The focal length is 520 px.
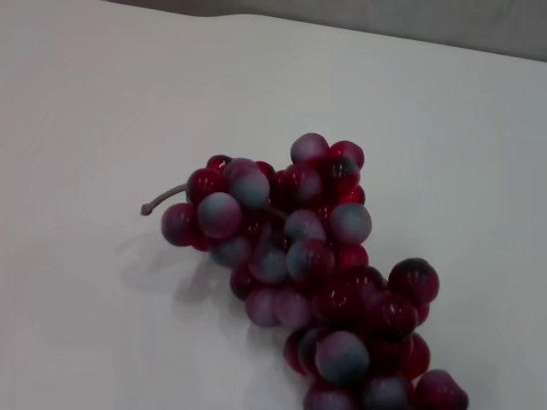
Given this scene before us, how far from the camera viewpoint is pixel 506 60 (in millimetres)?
455

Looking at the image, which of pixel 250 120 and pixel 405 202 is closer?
pixel 405 202

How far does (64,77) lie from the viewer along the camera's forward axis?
0.367 m

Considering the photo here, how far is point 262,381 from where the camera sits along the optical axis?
0.216 metres

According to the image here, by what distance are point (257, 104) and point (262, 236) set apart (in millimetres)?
171

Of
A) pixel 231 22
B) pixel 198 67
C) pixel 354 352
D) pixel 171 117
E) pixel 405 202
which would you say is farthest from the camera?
pixel 231 22

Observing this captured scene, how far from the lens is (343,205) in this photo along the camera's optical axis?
21.9cm

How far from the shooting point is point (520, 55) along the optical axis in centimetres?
45.8

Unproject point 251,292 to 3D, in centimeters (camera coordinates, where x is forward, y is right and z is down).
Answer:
(21.7, -1.2, 3.6)

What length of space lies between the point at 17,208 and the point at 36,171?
31 millimetres

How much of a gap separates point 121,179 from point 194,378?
0.131 m

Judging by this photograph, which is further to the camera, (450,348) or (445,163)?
(445,163)

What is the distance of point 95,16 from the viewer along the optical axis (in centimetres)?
44.3

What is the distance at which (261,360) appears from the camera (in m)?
0.223

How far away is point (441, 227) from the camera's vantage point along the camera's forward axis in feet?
0.963

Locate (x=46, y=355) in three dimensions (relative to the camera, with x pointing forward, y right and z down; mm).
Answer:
(215, -96, 62)

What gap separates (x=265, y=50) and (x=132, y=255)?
0.778 ft

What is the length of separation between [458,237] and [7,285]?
230mm

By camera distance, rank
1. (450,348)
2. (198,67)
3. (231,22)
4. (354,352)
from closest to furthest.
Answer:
(354,352) < (450,348) < (198,67) < (231,22)

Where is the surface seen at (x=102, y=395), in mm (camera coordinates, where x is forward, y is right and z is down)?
(205, -70, 75)

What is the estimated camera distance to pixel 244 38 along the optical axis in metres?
0.440

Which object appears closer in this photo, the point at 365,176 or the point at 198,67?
the point at 365,176

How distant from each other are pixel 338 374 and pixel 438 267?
12.3 centimetres
